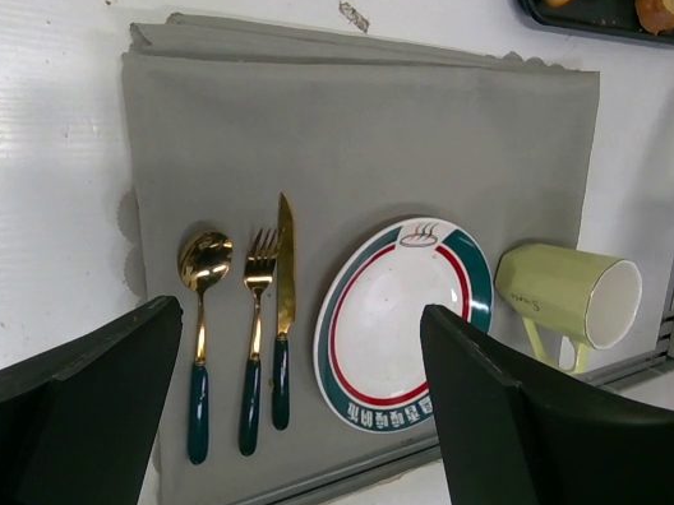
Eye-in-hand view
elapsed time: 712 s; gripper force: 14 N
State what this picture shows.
A gripper's view of a grey cloth on a white surface, holding gold cutlery with dark green handles, a round plate and a yellow-green mug on its side.
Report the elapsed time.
712 s
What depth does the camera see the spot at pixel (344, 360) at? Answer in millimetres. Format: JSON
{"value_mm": 432}
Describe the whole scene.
A grey cloth lies on a white surface, with a gold spoon, fork and knife with dark green handles side by side on its left part. To their right are a white plate with a green and red rim and a yellow-green mug lying on its side. Two black gripper fingers reach in from the bottom, and part of a black tray shows at the top right.
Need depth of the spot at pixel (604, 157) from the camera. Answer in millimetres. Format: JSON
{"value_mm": 591}
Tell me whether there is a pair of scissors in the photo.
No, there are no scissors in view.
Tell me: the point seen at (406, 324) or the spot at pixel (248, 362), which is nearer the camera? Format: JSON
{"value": "spot at pixel (248, 362)"}
